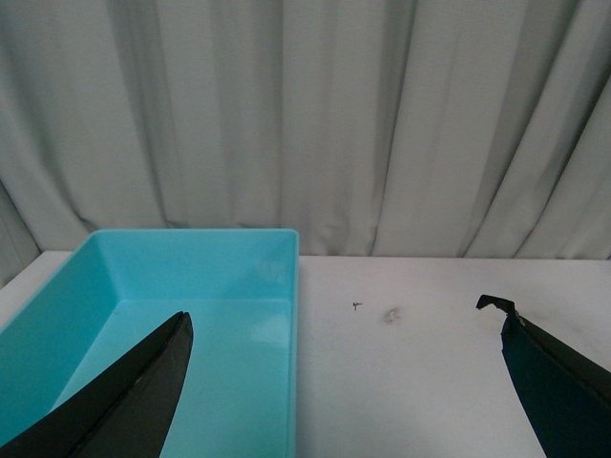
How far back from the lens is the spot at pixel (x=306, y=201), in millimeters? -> The range from the camera to the spot at pixel (x=306, y=201) is 516 millimeters.
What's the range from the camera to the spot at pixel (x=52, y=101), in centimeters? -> In this image, the depth of the spot at pixel (x=52, y=101) is roughly 44.8 centimeters.
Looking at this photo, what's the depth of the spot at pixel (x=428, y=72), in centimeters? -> The camera sees the spot at pixel (x=428, y=72) at a depth of 40.9 centimeters.
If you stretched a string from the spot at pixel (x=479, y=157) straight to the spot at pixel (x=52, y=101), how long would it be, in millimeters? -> The 3D distance between the spot at pixel (x=479, y=157) and the spot at pixel (x=52, y=101) comes to 523 millimeters.
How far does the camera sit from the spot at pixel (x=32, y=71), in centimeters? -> The spot at pixel (x=32, y=71) lies at roughly 42.9 centimeters from the camera.
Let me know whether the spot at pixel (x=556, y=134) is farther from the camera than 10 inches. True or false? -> True
